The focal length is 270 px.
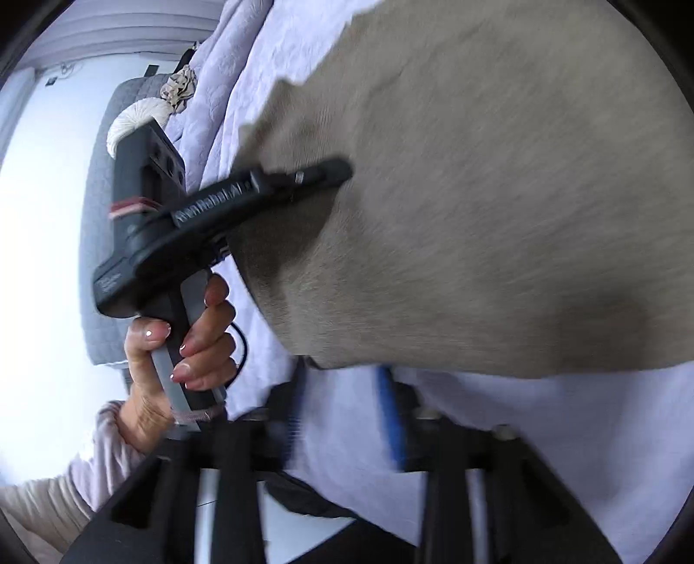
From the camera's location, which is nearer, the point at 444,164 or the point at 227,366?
the point at 444,164

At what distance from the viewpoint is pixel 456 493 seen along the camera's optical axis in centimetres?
4.9

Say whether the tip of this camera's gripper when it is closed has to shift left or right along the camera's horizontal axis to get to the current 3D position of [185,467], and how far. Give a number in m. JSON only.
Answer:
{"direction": "left", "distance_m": 0.050}

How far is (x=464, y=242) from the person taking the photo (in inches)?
4.64

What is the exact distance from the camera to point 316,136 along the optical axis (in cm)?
17.8

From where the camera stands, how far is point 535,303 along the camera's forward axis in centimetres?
9.4

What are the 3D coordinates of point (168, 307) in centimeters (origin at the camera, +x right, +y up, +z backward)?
(-9.5, -0.6, -12.6)

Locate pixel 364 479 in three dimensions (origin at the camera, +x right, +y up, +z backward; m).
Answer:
(0.021, -0.155, -0.188)

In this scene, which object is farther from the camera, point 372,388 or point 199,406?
point 372,388

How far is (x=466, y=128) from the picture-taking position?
0.108m

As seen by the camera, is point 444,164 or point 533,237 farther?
point 444,164

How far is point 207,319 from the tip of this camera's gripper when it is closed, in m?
0.080

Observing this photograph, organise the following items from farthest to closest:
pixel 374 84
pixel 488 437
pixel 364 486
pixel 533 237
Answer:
pixel 364 486, pixel 374 84, pixel 533 237, pixel 488 437

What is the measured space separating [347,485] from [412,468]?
0.181 meters

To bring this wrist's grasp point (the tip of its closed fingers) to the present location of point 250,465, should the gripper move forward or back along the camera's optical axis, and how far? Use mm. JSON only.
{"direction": "back", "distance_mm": 66}

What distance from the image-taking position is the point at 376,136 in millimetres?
151

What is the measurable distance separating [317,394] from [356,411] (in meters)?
0.047

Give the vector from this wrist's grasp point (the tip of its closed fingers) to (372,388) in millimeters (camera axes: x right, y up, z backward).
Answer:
(21, -28, -51)

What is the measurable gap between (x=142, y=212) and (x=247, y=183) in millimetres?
59

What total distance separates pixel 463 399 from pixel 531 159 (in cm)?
12.5

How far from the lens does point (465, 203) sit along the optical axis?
11.6cm

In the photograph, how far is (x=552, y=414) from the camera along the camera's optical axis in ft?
0.279

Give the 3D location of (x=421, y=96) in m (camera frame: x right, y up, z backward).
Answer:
(0.050, 0.122, -0.125)

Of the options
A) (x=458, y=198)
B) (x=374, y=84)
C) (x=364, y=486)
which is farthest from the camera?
(x=364, y=486)

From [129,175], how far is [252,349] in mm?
259

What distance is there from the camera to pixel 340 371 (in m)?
0.203

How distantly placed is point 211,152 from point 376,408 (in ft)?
1.703
